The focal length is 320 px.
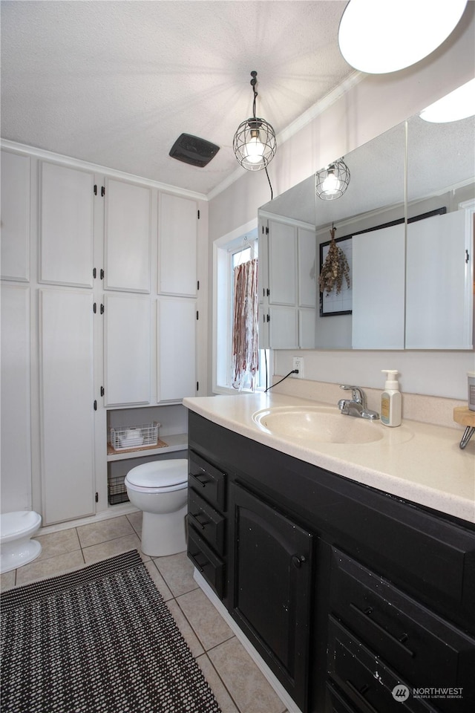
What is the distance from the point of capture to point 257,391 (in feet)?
7.42

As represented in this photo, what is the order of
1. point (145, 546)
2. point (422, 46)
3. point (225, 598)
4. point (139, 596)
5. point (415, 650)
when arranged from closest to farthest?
point (415, 650), point (422, 46), point (225, 598), point (139, 596), point (145, 546)

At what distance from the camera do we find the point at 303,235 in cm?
164

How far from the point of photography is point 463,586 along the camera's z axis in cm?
55

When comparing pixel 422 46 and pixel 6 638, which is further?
pixel 6 638

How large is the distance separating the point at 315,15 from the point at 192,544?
230 centimetres

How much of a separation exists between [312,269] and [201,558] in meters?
1.49

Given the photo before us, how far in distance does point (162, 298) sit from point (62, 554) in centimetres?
181

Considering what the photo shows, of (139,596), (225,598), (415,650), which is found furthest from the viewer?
(139,596)

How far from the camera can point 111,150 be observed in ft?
6.73

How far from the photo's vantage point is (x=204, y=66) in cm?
141

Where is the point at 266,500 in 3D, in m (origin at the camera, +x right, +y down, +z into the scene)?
(0.10, 0.48, 1.05)

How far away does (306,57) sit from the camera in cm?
135

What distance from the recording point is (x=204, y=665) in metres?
1.21

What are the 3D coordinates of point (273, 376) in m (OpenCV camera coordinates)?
(0.22, 0.12, 1.94)

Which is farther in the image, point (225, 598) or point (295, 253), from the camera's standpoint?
point (295, 253)

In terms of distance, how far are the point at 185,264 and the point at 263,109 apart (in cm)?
122

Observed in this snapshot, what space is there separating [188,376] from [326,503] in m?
1.94

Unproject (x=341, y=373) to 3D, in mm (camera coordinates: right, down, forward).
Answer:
(493, 79, 1500)

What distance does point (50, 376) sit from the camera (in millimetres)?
2102

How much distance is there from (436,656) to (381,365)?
3.05 ft

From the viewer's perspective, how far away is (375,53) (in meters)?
1.13
